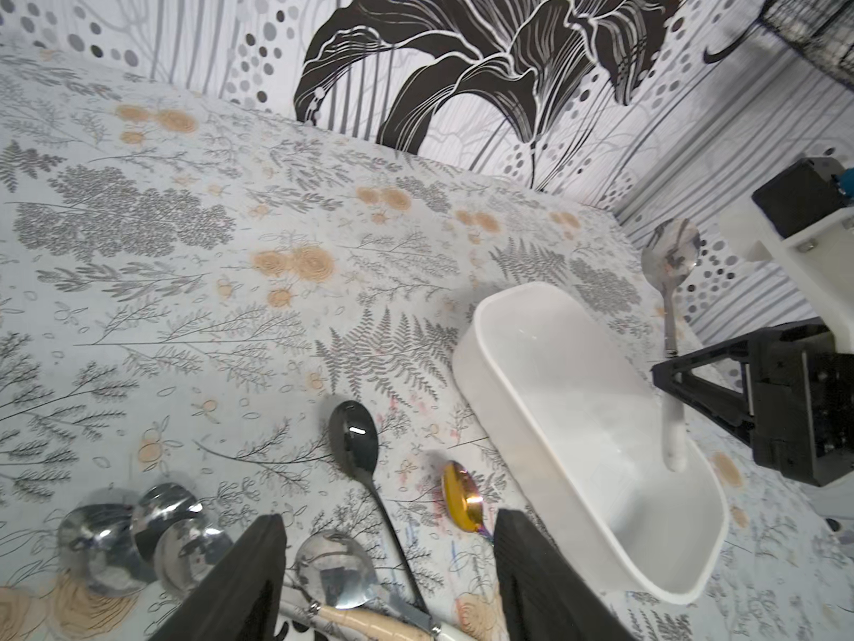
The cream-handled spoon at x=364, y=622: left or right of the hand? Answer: Left
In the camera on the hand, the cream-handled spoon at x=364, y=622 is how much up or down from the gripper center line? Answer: 160 mm down
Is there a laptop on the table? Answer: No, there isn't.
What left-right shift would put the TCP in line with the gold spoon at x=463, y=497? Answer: 58 mm right
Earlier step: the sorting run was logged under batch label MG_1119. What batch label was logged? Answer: MG_1119
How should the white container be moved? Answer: Grip it firmly by its rim and keep it level so nothing inside spills out.
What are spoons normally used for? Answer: Eating or stirring food
